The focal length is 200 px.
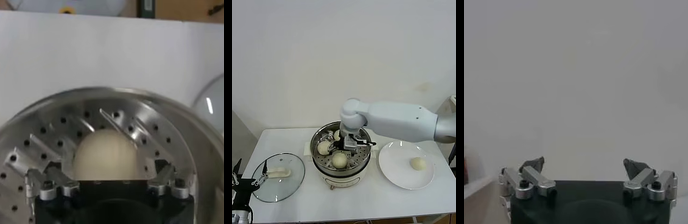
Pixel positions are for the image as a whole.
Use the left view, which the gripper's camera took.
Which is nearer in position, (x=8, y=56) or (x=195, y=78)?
(x=8, y=56)

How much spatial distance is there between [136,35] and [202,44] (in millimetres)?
140

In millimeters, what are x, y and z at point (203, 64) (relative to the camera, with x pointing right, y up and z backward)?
(184, 96, -419)

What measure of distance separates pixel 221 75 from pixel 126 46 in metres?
0.212

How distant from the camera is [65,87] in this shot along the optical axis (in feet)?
1.159

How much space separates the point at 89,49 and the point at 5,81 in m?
0.155

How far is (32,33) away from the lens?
33.1cm

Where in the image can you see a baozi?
[105,156]

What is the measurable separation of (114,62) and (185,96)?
163 millimetres

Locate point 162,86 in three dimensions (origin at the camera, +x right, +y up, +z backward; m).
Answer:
(0.097, 0.049, -0.400)

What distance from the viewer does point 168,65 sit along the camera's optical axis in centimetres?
40.0

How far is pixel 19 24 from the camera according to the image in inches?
12.80

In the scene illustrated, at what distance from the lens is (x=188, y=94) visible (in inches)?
16.39

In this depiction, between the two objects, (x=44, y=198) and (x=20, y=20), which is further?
(x=20, y=20)

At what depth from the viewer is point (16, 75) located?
0.330m

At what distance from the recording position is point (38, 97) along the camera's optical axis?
0.344 m

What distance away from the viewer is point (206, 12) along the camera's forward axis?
1.083 metres

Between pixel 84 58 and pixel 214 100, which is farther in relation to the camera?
pixel 214 100
